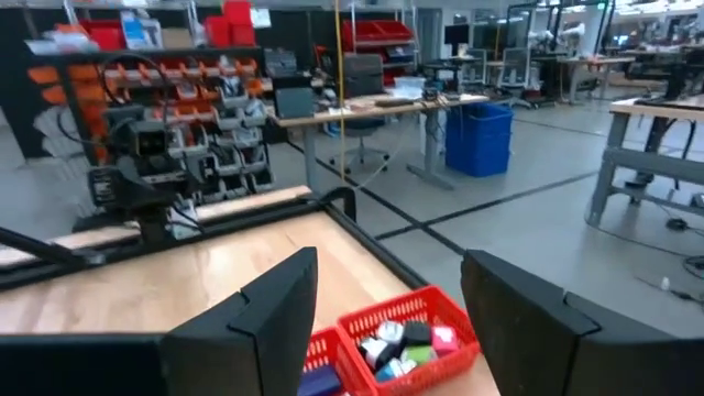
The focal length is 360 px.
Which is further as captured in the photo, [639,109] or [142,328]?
[639,109]

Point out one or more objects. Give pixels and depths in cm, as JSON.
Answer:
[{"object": "blue bin", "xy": [480, 139], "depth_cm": 306.1}, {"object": "desk", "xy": [374, 111], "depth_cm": 245.7}, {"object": "office chair", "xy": [360, 84], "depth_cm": 312.3}]

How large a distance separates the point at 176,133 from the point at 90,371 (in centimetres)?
235.7

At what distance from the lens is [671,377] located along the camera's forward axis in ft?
0.14

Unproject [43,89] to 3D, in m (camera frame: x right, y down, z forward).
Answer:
(-1.855, -0.662, 2.119)

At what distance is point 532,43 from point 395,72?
280.1cm

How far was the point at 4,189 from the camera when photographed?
2946 mm

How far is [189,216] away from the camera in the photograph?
78.6 cm

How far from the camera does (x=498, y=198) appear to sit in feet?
9.24

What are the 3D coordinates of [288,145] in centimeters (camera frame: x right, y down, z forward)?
(-73.5, -62.0, 407.8)

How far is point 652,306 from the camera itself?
5.476ft

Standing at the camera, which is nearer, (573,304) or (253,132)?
(573,304)

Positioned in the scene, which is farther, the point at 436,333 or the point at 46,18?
the point at 46,18

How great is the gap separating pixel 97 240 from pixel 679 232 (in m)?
3.02

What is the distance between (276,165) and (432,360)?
3.23 meters

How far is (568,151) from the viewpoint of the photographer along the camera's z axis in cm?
377.0

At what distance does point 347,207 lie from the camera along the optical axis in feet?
2.85

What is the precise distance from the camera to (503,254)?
210.0cm
